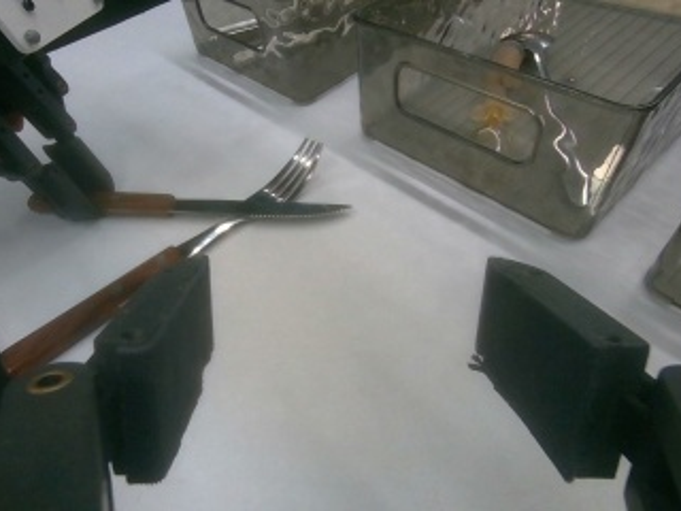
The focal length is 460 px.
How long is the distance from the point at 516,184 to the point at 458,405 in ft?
0.38

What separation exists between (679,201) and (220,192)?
25.3 centimetres

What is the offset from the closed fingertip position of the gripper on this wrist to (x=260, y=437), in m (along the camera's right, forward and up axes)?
(-0.032, 0.072, -0.067)

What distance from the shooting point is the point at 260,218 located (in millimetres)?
264

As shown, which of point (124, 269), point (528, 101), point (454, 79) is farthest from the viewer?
point (124, 269)

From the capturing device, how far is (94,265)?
0.25m

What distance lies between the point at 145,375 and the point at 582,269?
8.59 inches

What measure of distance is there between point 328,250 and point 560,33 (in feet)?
0.90

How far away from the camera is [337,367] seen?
204 millimetres

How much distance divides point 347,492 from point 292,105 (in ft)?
0.87

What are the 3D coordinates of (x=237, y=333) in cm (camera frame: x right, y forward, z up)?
(-4.9, 21.7, -3.7)

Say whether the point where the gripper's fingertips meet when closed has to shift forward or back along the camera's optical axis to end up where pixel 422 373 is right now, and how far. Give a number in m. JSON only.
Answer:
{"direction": "forward", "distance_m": 0.087}

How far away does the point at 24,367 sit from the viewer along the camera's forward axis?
0.669 ft

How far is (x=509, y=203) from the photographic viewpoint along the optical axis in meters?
0.25

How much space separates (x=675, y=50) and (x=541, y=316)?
14.25 inches

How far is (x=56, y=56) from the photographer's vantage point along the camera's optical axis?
1.407ft

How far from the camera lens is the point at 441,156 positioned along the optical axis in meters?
0.27

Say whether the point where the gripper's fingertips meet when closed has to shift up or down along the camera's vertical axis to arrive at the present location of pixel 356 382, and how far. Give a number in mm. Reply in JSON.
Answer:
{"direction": "down", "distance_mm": 47}

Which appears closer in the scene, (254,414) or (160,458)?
(160,458)

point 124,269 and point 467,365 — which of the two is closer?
point 467,365

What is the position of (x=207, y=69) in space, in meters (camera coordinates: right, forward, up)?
(-0.113, 0.386, 0.159)

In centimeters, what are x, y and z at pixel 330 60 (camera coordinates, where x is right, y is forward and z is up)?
(-0.7, 33.2, 14.0)

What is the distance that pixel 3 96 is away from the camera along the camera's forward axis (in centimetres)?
23.8

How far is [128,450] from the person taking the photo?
6.6 centimetres

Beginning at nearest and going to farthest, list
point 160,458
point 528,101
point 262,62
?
point 160,458 < point 528,101 < point 262,62

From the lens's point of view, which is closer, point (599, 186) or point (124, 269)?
point (599, 186)

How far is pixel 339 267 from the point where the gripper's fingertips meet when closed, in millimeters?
127
